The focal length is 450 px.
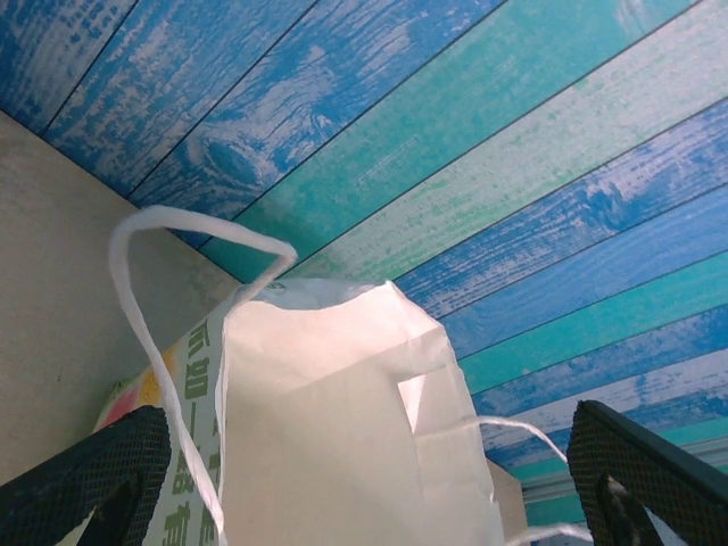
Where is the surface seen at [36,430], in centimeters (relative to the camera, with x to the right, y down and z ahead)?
(-24.3, 11.6, 32.4)

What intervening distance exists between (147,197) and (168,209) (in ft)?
0.09

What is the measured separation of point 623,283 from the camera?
54.9 centimetres

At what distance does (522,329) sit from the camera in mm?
618

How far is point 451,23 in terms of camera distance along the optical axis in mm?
364

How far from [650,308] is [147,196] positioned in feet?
2.08

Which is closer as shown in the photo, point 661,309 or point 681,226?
point 681,226

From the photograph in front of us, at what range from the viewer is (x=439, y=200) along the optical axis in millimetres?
483

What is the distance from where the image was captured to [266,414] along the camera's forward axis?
0.39m

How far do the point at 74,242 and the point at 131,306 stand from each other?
0.260 feet

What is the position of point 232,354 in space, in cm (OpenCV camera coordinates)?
(-10.5, 6.4, 34.9)

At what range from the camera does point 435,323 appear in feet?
1.00

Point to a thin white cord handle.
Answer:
(130,298)

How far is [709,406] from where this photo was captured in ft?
2.36

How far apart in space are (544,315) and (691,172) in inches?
9.36

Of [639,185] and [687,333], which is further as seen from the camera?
[687,333]

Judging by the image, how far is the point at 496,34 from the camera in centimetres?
36.7

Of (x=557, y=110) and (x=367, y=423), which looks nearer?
(x=367, y=423)
